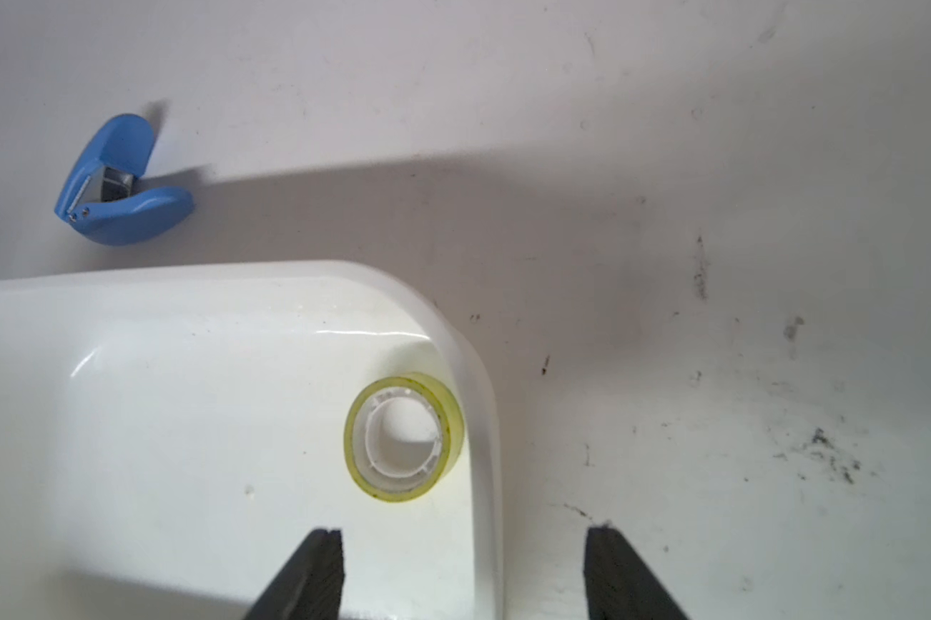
Input: Please report the distance between the fingertips and the blue clip. Answer in mm.
Output: 217 mm
